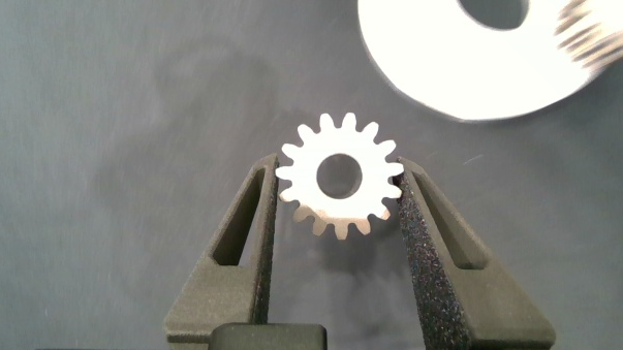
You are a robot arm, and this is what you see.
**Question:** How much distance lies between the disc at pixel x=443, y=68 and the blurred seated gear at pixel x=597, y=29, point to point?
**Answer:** 2.7in

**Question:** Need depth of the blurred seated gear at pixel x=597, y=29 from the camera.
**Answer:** 6.3in

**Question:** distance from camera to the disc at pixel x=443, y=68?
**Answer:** 7.3in

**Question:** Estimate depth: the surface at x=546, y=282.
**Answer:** 7.2in

